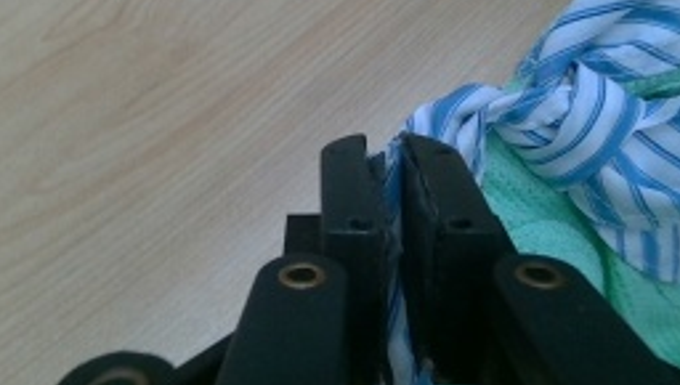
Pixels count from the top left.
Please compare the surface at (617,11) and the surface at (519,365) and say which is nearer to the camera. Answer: The surface at (519,365)
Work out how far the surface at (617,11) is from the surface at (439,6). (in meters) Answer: Around 0.112 m
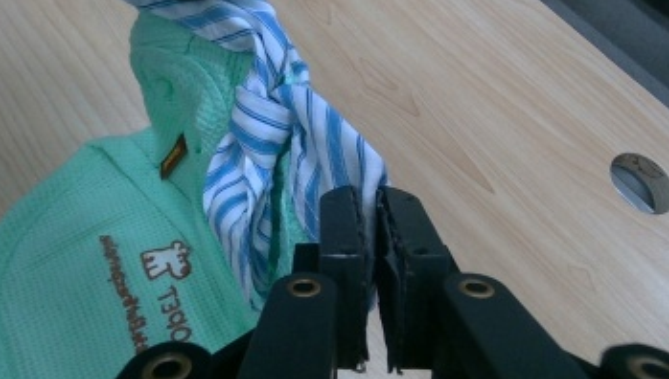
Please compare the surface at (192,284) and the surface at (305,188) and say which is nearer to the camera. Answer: The surface at (305,188)
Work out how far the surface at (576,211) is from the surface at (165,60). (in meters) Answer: Around 0.259 m
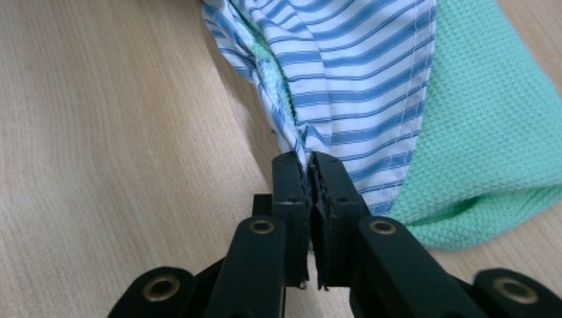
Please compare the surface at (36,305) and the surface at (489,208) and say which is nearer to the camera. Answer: The surface at (36,305)
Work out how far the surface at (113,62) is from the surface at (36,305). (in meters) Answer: Around 0.097 m
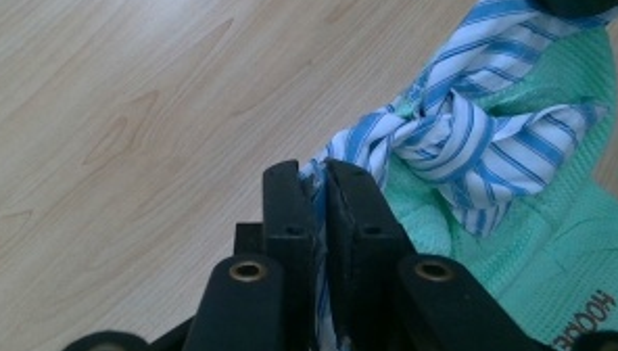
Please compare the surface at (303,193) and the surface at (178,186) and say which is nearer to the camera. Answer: The surface at (303,193)
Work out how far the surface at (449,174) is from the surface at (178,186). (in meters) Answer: Around 0.169 m
